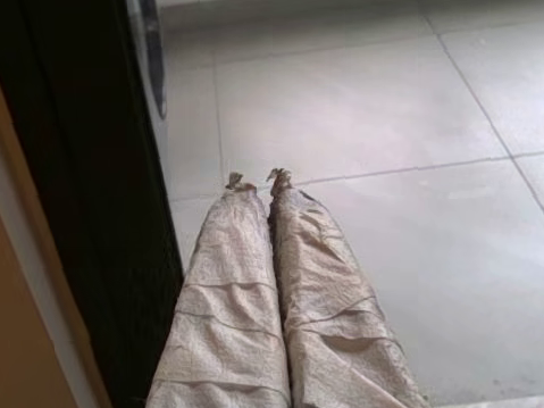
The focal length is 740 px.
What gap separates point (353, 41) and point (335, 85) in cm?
23.5

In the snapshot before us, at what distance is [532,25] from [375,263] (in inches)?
42.39

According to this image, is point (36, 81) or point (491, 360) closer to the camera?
point (36, 81)

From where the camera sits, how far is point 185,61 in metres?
2.24

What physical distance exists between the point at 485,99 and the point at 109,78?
1494mm

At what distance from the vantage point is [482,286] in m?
1.42

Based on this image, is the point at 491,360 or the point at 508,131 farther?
the point at 508,131

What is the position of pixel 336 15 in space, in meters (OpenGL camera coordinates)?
(0.190, 0.577, -2.351)

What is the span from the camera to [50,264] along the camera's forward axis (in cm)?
70.7

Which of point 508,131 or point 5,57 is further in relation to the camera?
point 508,131

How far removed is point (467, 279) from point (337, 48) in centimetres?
97.5

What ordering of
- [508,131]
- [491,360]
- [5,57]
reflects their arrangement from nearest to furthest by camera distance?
[5,57]
[491,360]
[508,131]

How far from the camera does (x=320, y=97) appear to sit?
78.91 inches

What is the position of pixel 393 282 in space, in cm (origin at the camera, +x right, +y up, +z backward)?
(22.8, -15.2, -144.8)

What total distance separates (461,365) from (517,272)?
10.02 inches

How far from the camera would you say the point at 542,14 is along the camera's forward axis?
224.0 centimetres

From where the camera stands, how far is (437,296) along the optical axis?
55.95 inches

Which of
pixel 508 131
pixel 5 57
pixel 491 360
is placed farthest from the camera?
pixel 508 131

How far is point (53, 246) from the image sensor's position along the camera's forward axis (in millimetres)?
708

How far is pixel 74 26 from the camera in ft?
1.89

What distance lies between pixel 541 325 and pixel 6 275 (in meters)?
1.02

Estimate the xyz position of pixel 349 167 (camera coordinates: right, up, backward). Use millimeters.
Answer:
(173, 83, -1760)

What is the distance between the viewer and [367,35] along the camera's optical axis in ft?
7.36
